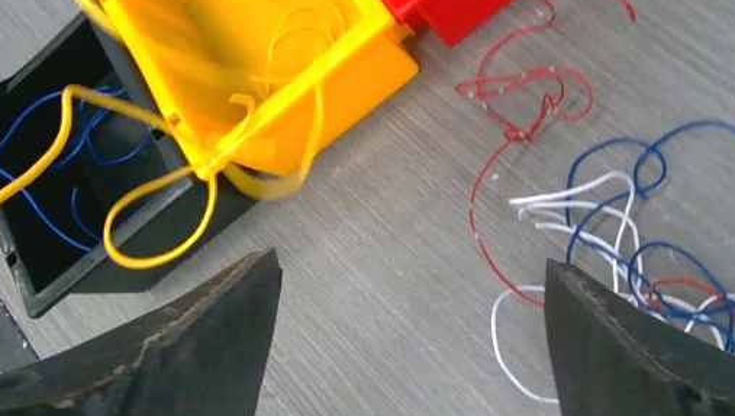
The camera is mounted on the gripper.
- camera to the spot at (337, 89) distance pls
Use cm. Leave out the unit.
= 31.6
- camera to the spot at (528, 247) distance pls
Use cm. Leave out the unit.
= 31.7
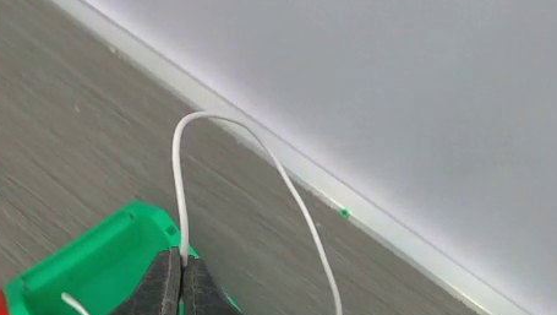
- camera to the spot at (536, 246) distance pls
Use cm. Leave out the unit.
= 41.0
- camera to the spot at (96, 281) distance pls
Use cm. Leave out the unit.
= 39.9
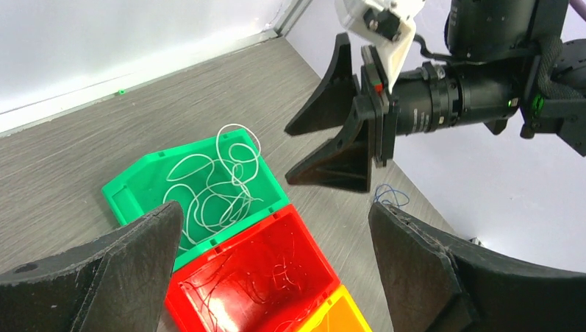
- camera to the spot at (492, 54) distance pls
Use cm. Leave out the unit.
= 23.7
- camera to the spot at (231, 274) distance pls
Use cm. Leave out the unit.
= 40.6
